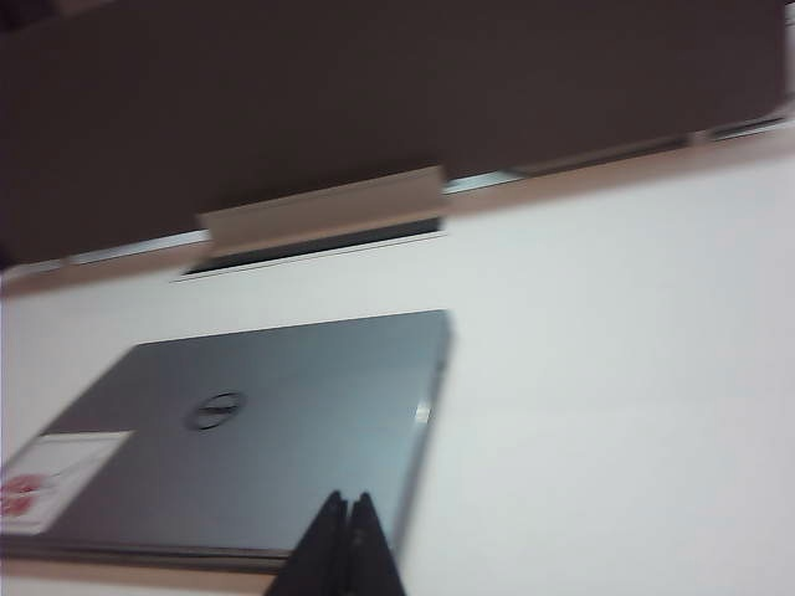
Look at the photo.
Operator: Determine the left-right offset of the white sticker at (51, 471) from the fingertips. Reply in plain English.
Robot: Around 9.7 inches to the left.
Operator: Does the TCP fall short of the white sticker at (51, 471) after 20 inches along its heading?
Robot: no
